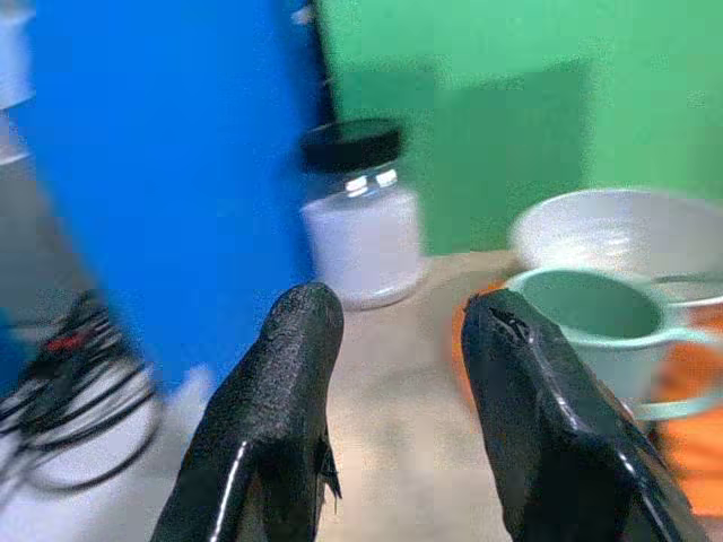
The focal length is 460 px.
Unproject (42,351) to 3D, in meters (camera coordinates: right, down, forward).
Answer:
(-0.302, 0.075, 0.431)

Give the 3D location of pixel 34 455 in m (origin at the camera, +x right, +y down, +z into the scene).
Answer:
(-0.245, 0.136, 0.341)

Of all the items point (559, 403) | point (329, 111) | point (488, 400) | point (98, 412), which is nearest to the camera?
point (559, 403)

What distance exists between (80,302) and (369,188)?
12.88 inches

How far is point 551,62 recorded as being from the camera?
41.2 centimetres

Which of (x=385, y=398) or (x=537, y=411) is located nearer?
(x=537, y=411)

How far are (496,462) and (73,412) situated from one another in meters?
0.395

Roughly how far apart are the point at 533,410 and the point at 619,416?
0.035ft

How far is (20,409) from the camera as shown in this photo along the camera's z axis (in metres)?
0.375

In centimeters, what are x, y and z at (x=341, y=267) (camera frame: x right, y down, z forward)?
(-2.1, -0.4, 41.4)

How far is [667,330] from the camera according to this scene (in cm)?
22.9

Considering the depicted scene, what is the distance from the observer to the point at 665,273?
366mm

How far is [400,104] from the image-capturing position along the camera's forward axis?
0.443 metres

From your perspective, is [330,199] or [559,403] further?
[330,199]

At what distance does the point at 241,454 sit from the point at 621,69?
1.556 ft

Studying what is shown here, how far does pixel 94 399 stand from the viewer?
1.237ft

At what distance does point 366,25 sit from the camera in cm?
41.2

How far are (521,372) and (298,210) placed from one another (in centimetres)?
37.5

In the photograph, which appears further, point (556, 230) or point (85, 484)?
point (556, 230)

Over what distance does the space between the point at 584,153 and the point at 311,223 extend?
274mm

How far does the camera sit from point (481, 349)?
87 millimetres

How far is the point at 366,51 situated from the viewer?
16.65 inches

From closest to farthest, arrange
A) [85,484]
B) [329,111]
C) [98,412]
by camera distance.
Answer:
[85,484]
[98,412]
[329,111]
